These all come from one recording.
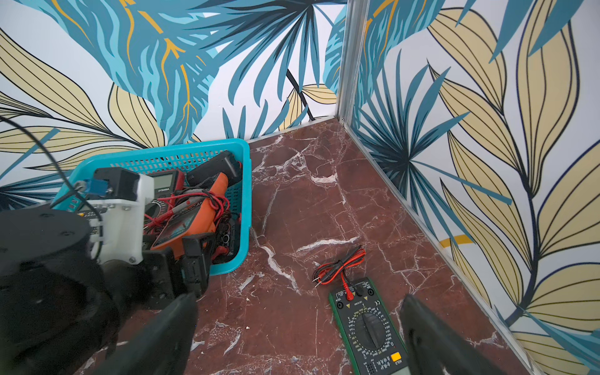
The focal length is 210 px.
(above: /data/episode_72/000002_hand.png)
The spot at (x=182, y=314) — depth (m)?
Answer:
About 0.085 m.
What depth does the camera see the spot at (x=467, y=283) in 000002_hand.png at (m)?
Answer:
About 0.425 m.
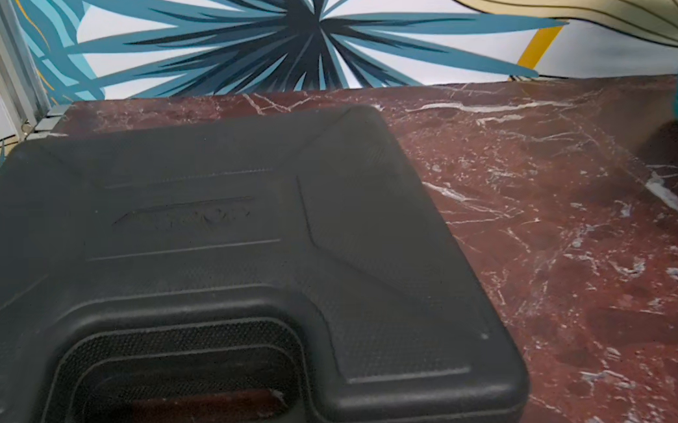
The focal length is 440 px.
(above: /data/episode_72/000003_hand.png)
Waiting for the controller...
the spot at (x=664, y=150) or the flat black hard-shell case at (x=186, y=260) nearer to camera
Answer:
The flat black hard-shell case at (x=186, y=260).
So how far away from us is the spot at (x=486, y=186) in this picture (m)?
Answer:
About 0.332 m.
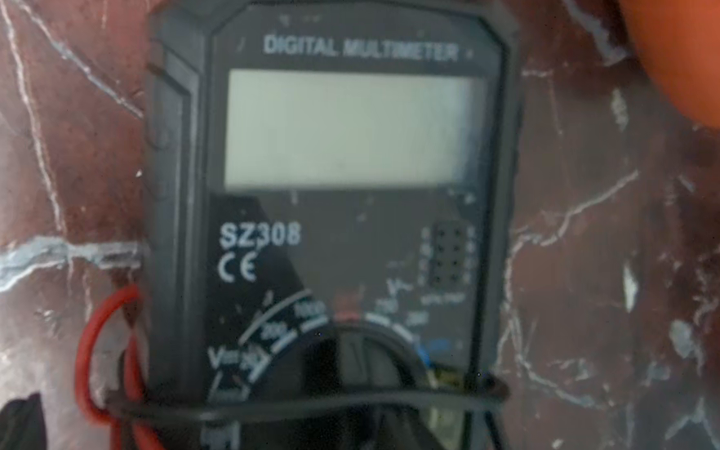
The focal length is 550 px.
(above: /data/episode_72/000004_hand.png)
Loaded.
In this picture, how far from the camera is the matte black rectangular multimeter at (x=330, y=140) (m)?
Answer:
About 0.089 m.
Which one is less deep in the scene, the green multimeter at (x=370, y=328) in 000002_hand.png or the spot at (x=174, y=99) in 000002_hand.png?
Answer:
The green multimeter at (x=370, y=328) in 000002_hand.png.
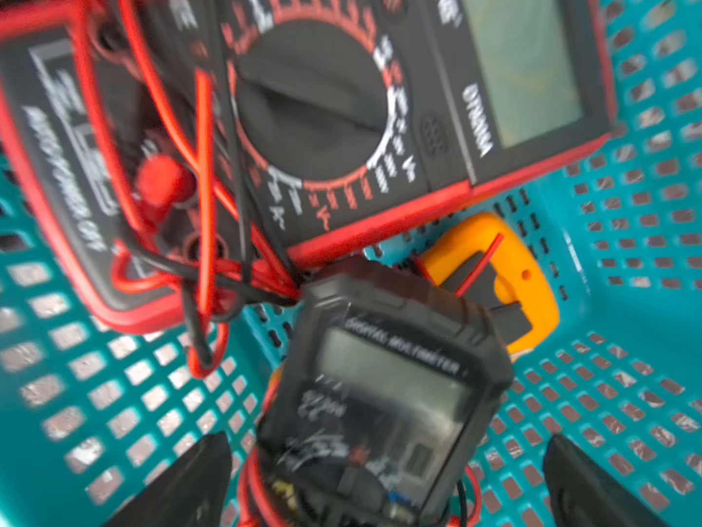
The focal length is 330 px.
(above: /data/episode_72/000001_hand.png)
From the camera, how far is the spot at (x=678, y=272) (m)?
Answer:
About 0.140 m.
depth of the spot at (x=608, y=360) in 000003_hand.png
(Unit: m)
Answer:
About 0.235 m.
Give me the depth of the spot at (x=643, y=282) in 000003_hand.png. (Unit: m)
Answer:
About 0.274 m.
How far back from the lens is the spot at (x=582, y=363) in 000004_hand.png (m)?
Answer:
About 0.191 m.
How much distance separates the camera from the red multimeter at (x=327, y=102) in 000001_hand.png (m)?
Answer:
About 0.095 m.
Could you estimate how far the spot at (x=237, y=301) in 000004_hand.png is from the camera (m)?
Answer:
About 0.089 m.
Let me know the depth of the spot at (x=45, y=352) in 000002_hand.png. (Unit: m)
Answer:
About 0.139 m.
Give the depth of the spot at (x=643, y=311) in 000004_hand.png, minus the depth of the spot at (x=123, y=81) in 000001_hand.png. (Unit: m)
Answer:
0.107 m.
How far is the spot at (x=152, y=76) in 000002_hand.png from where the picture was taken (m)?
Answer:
About 0.443 m.
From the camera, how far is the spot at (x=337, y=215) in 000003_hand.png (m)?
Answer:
About 0.198 m.
